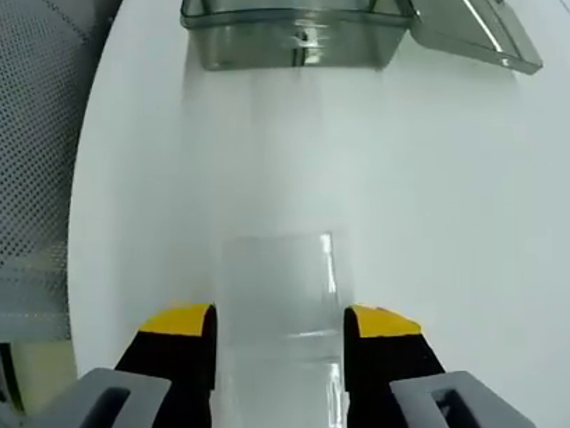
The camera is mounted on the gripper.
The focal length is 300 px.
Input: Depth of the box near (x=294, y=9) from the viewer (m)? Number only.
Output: 0.107
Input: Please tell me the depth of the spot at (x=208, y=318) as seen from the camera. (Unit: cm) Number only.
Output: 10.2
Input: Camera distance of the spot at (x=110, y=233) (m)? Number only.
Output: 0.136
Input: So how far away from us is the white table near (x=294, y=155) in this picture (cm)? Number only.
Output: 14.5
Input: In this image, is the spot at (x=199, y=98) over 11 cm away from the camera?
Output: Yes.
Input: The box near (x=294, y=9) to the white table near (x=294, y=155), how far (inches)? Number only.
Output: 2.8
